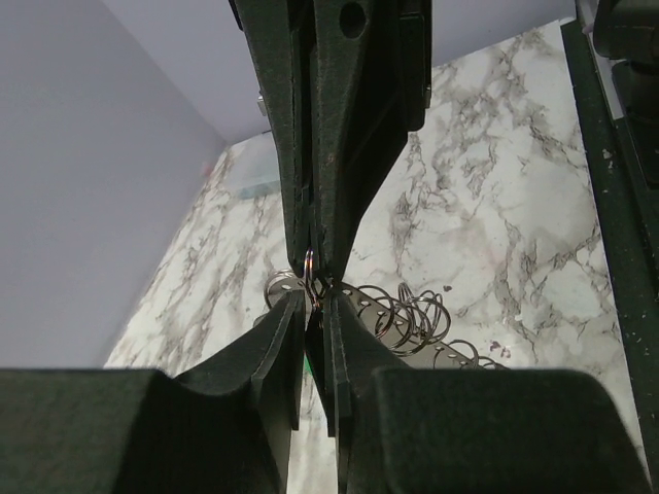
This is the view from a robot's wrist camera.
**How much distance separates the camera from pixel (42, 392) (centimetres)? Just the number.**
3

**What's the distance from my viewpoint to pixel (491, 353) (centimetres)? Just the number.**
35

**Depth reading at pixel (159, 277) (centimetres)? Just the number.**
74

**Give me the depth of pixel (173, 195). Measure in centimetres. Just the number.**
83

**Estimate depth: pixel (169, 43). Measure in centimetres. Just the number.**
79

